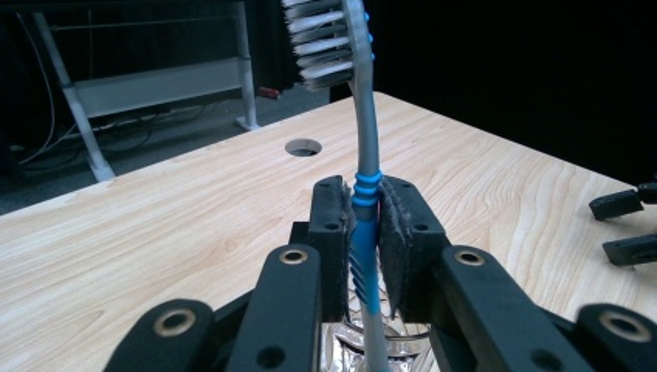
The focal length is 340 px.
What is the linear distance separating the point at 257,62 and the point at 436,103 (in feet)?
4.813

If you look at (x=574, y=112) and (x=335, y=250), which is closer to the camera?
(x=335, y=250)

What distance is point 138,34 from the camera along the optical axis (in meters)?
1.504

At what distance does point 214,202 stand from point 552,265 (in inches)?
13.15

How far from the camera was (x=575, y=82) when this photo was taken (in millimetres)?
766

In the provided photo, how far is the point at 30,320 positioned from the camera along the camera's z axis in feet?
0.781

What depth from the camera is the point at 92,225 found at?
0.317 meters

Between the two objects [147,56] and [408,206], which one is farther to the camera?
[147,56]

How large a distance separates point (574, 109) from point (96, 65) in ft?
5.788

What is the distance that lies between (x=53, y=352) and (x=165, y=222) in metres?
0.131

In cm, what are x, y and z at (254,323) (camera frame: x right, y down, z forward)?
(-1.2, 2.2, 5.4)

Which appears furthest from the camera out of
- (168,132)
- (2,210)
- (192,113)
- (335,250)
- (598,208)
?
(192,113)

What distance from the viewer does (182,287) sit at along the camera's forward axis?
10.52 inches

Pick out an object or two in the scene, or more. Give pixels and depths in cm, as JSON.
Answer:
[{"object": "toothbrush", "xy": [364, 192], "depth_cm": 9.8}]

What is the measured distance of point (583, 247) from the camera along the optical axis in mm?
328

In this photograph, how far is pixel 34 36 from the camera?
4.361ft

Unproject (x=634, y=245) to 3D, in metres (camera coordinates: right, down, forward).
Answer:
(0.265, 0.051, 0.289)

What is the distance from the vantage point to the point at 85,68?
1.443m
